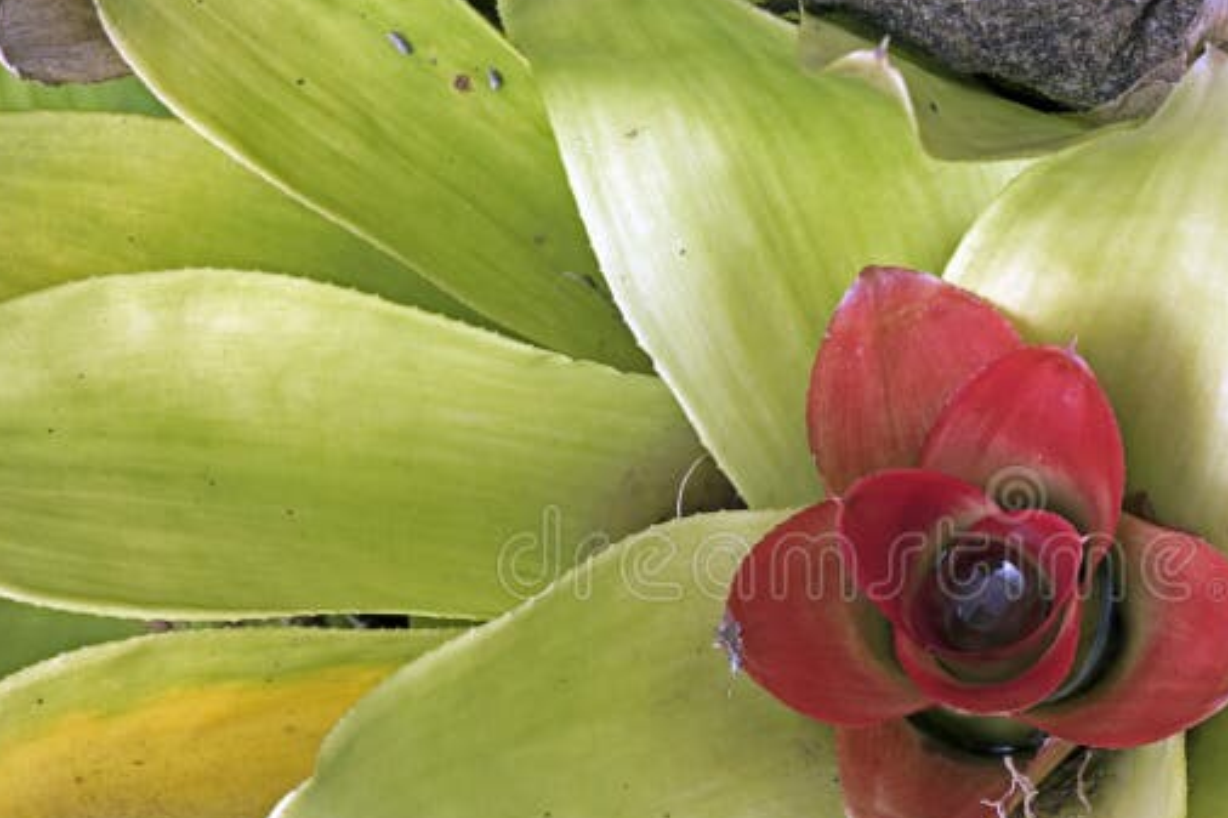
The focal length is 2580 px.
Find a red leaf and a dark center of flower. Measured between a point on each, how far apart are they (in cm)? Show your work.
Red leaf: pixel (925, 797), depth ≈ 58.9 cm
Dark center of flower: pixel (984, 595), depth ≈ 57.7 cm
Difference across the image ≈ 4.8 cm
Depth difference = 58.9 − 57.7 = 1.2 cm
Straight-line distance = √(difference across the image² + depth difference²) = √(4.8² + 1.2²) = 4.9 cm
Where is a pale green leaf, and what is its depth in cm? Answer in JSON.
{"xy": [571, 785], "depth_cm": 60.0}
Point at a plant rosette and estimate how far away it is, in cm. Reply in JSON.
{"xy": [971, 576], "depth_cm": 58.4}
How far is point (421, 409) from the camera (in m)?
0.67
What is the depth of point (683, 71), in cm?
63.7
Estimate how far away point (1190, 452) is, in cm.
60.6
